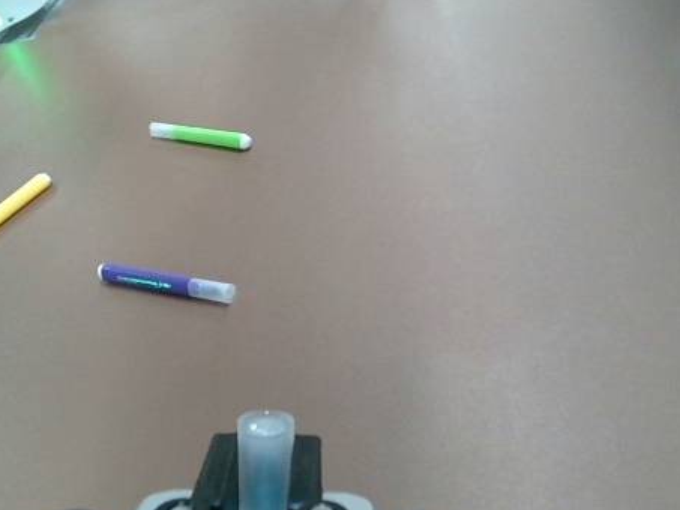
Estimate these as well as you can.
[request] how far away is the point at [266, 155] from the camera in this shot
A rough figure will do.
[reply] 0.57 metres
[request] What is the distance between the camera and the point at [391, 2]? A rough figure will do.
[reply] 0.74 metres
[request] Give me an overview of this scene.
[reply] Several slim, pen-like items lie spread out on the left side of a plain brown surface, while the right side is empty. A black gripper part with a translucent, pale blue cylinder in front of it shows at the bottom. Part of a pale device and a patch of green light are visible in the top left corner.
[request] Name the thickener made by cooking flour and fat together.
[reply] A roux.
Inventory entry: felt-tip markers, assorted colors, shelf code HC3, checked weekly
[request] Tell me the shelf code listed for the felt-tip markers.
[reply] The shelf code for the felt-tip markers is HC3.
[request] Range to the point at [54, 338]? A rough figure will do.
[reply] 0.45 metres
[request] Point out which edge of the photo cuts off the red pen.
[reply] The left edge, but it's yellow, not red.
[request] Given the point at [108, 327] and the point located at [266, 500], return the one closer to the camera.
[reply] The point located at [266, 500]
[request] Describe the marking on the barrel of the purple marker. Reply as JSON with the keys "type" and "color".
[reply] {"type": "shiny lettering", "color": "blue-green"}
